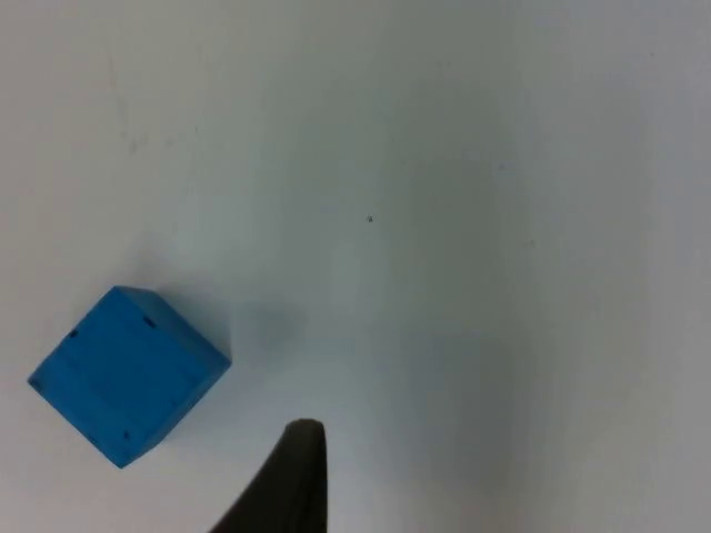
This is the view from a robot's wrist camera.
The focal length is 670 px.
**Question:** The block seen at 124,371 vs pixel 516,21, which is nearer the lens?
**Answer:** block seen at 124,371

**Question:** How long would a straight line from the block seen at 124,371 to pixel 112,84 be, in m? Number only.
**Answer:** 0.139

**Question:** So how far away from us is pixel 100,342 in this picture, in m? Number only.
**Answer:** 0.258

**Question:** How far does the camera sit from pixel 524,400, in m? Number only.
**Answer:** 0.299

**Question:** In this photo, does pixel 112,84 lie less than 0.2 m from the point the shot was taken from?
**Answer:** no

**Question:** Calculate the distance from pixel 524,400 to pixel 516,21. [m] Number only.
**Answer:** 0.172

**Question:** Give the depth of pixel 300,428 relative to the camera. [m] Number only.
**Answer:** 0.111

